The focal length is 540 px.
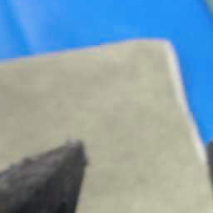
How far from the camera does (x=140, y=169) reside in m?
0.370

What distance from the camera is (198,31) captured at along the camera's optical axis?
0.437 metres

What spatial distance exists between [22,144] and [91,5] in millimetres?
132

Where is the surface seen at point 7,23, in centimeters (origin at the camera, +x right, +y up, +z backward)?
(-7.4, 6.2, -41.7)

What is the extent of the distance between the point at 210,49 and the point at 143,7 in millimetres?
64

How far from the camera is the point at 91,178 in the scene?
1.192ft

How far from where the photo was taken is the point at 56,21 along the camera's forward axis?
0.423 meters

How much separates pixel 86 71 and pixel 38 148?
0.071 m

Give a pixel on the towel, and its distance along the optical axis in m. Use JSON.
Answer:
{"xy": [121, 109], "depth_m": 0.392}

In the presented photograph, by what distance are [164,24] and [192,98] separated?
69mm

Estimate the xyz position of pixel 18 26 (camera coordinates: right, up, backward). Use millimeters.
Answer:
(-66, 60, -417)

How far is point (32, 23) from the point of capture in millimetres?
419

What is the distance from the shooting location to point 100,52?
1.352 feet

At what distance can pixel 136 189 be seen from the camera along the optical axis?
1.191ft

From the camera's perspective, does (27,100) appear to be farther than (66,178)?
Yes

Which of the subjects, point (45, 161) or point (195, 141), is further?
point (195, 141)

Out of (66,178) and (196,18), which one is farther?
(196,18)

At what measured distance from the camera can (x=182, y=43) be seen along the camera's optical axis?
42.9cm
